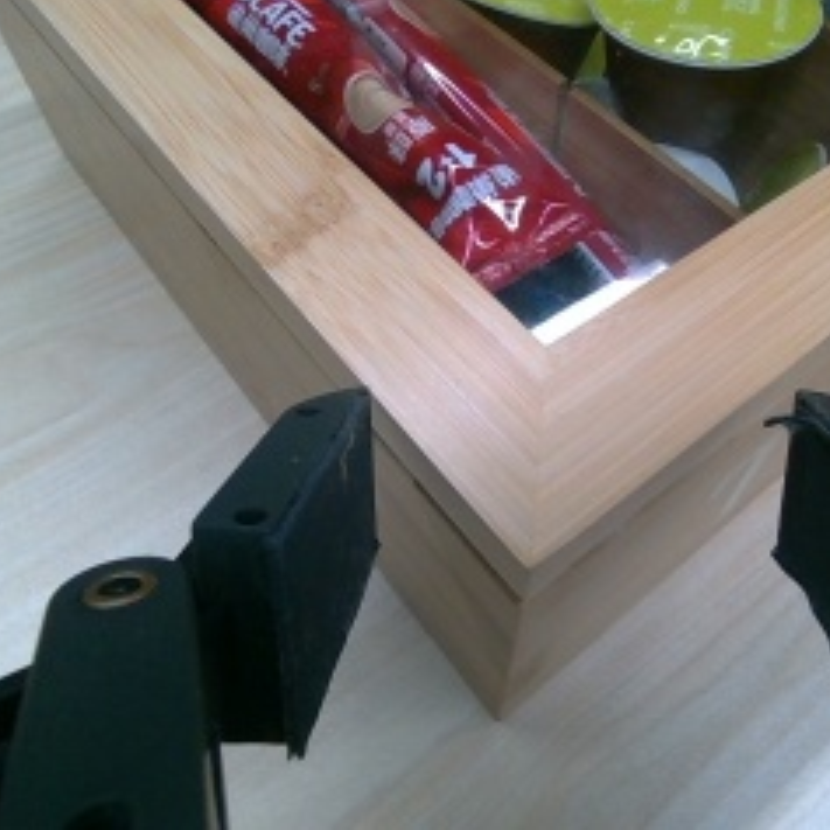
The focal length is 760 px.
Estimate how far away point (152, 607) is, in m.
0.064
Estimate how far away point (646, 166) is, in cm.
15.2
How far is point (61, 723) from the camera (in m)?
0.052
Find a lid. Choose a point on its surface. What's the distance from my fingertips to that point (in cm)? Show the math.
Where the fingertips would meet: at (583, 460), depth ≈ 11.4 cm
Lid: at (712, 29), depth ≈ 16.6 cm
Ahead = object depth - fingertip depth = 16.6 - 11.4 = 5.2 cm
Right of the fingertips ≈ 3.3 cm
Down from the fingertips ≈ -9.1 cm
Straight-line distance = √(ahead² + right² + down²) = √(5.2² + 3.3² + (-9.1)²) = 11.0 cm
